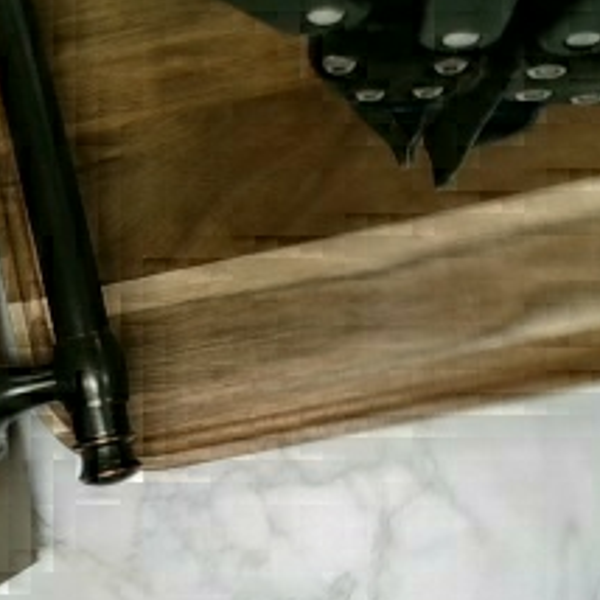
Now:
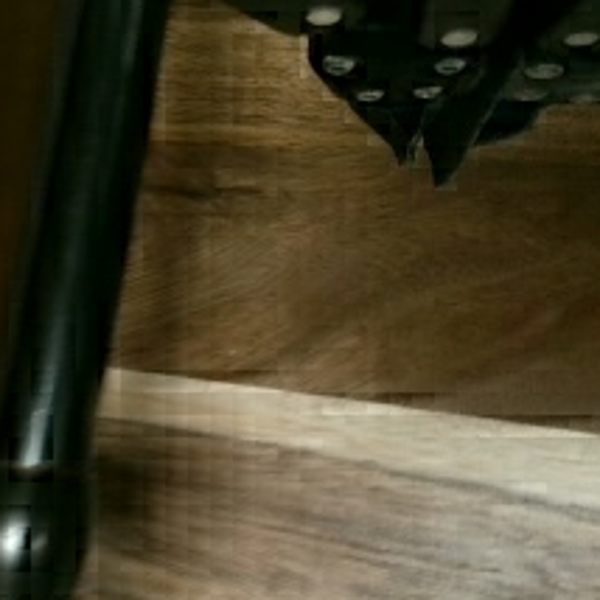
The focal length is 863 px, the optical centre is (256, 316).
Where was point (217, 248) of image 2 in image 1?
[109, 199]
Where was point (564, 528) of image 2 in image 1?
[357, 285]
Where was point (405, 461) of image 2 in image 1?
[264, 282]
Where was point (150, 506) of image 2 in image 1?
[131, 361]
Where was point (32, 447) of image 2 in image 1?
[78, 327]
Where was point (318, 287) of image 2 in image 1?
[180, 203]
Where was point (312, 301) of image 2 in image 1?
[180, 212]
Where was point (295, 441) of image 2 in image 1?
[200, 295]
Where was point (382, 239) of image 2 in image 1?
[208, 163]
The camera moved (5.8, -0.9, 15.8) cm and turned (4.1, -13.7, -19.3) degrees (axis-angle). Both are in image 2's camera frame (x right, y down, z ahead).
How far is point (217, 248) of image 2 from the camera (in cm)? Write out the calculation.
Match in image 1: (109, 199)
Lens distortion: small
Corrected for the turn = (109, 199) rotated by (-4.1, 13.7, 19.3) degrees = (349, 254)
Parallax in x = 349 - 217 = 132 px
Pixels from centre = 349 - 256 = 93 px
Depth = (focal length * move right - pixels from centre * move ahead) / parallax = (863 * 5.8 - 93 * 15.8) / 132 = (5005.4 - 1469.4) / 132 = 3536 / 132 = 26.8 cm
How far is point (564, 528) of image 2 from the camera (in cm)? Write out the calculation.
Match in image 1: (357, 285)
Lens distortion: small
Corrected for the turn = (357, 285) rotated by (-4.1, 13.7, 19.3) degrees = (567, 419)
Parallax in y = 419 - 528 = -109 px
Pixels from centre = 419 - 316 = 103 px
Depth = (focal length * move down - pixels from centre * move ahead) / parallax = (863 * (-0.9) - 103 * 15.8) / (-109) = (-776.7 - 1627.4) / (-109) = -2404.1 / (-109) = 22.1 cm
